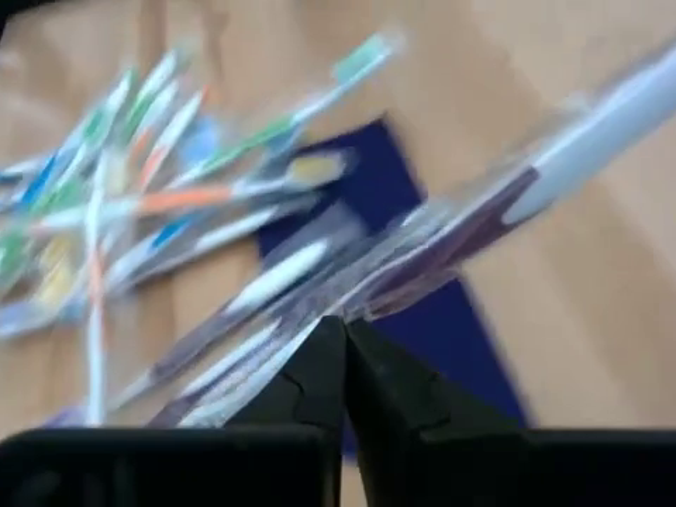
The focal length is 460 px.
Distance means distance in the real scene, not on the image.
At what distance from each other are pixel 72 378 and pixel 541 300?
0.237 m

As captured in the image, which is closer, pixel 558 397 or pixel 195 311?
pixel 558 397

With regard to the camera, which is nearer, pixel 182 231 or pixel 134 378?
pixel 134 378

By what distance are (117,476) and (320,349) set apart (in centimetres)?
5.3

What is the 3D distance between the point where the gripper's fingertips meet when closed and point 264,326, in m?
0.124

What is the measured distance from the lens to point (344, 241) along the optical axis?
24.6cm

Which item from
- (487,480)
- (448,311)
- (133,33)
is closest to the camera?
(487,480)

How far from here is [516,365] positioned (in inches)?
8.03

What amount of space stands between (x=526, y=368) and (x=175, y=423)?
15.9cm

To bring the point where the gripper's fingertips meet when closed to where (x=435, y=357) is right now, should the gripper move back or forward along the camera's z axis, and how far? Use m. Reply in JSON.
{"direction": "forward", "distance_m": 0.099}

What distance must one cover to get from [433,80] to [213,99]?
6.17 inches

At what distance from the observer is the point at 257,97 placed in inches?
12.83

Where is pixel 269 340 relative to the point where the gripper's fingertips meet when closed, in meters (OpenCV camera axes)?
(-0.034, 0.024, 0.113)

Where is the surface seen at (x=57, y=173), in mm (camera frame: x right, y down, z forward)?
(-184, -52, 281)

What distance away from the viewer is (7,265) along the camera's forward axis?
241 millimetres

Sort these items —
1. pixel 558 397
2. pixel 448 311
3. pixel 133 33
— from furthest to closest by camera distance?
pixel 133 33
pixel 448 311
pixel 558 397

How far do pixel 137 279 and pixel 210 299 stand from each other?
0.143ft

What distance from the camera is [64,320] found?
240mm

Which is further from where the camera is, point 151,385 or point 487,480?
point 151,385

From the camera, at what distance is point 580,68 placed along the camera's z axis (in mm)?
293

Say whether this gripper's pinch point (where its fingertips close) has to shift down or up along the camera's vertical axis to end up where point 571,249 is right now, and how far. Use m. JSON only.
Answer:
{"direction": "up", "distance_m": 0.021}

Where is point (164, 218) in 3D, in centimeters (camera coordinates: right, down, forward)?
(-10.0, -2.0, 25.4)

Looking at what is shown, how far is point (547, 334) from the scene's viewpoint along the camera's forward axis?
8.25 inches

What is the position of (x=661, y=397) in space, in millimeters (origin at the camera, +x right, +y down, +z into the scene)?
(126, 57, 190)

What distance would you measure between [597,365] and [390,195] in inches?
5.00

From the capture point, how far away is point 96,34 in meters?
0.414

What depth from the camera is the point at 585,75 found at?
0.952 feet
